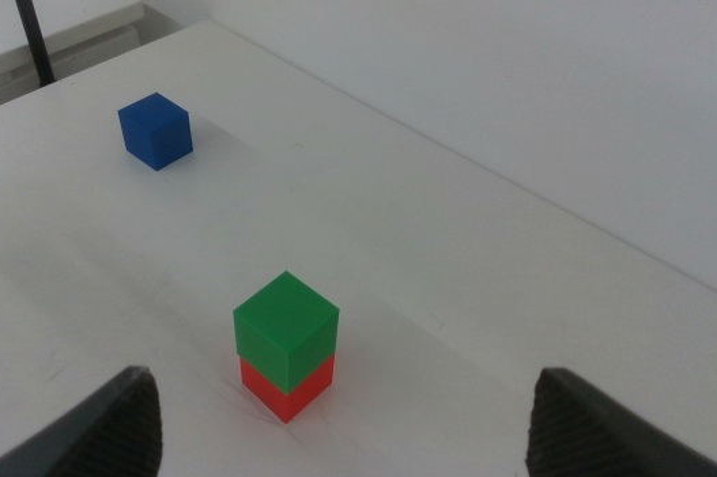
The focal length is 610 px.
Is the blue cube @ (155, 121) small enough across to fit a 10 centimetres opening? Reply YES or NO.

YES

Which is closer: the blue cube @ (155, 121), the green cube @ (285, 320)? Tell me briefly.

The green cube, by the look of it.

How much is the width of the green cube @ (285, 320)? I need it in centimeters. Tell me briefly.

Close to 7.1 centimetres.

